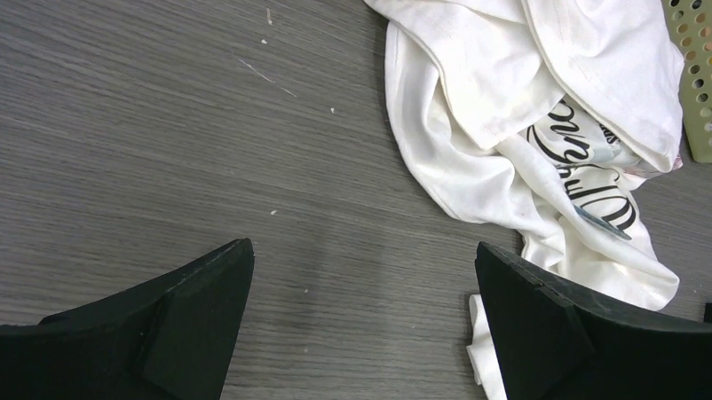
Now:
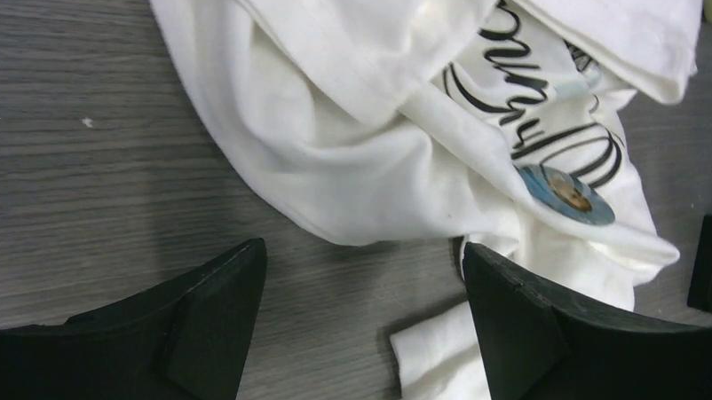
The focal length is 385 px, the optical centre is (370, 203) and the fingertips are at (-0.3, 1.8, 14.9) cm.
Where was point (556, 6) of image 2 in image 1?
[595, 105]
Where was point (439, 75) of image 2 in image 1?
[525, 130]
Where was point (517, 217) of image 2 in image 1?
[563, 235]
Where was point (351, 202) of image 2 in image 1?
[463, 193]
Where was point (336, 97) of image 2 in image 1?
[466, 129]
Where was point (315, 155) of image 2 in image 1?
[448, 159]
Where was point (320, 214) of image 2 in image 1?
[445, 195]
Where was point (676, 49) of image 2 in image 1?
[667, 141]
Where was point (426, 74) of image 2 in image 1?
[518, 127]
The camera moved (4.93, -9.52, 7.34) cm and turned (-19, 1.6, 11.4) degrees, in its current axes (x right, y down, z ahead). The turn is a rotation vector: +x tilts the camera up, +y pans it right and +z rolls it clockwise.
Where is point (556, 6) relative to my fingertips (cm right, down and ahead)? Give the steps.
Same point in image 1: (595, 105)
Lens distortion: small
Corrected for the turn = (595, 105) rotated by (19, -1.6, -11.4) degrees = (578, -98)
Parallax in y = -98 − 6 = -104 px
Pixels from centre = -98 − 203 = -301 px
Depth = (focal length × move down − pixels from centre × move ahead) ÷ parallax = (385 × (-9.52) − (-301) × 7.34) ÷ (-104) = (-3665.2 − (-2209.34)) ÷ (-104) = -1455.86 ÷ (-104) = 14.0 cm
Right of the camera ≈ 6.9 cm
Down from the camera ≈ -7.3 cm
From the fingertips = (right, down, depth) − fingertips = (6.9, -7.3, 14.0) − (-0.3, 1.8, 14.9) = (7.2, -9.1, -0.9) cm
Between the fingers? no
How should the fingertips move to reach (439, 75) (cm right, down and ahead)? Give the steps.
Same point in image 1: (525, 130)
Lens distortion: small
Corrected for the turn = (525, 130) rotated by (19, -1.6, -11.4) degrees = (501, -49)
Parallax in y = -49 − 75 = -124 px
Pixels from centre = -49 − 203 = -252 px
Depth = (focal length × move down − pixels from centre × move ahead) ÷ parallax = (385 × (-9.52) − (-252) × 7.34) ÷ (-124) = (-3665.2 − (-1849.68)) ÷ (-124) = -1815.52 ÷ (-124) = 14.6 cm
Right of the camera = (x − centre x) × depth ÷ focal length = (439 − 370) × 14.6 ÷ 385 = 2.6 cm
Down from the camera = (y − centre y) × depth ÷ focal length = (75 − 203) × 14.6 ÷ 385 = -4.9 cm
From the fingertips = (right, down, depth) − fingertips = (2.6, -4.9, 14.6) − (-0.3, 1.8, 14.9) = (2.9, -6.7, -0.3) cm
Between the fingers? no
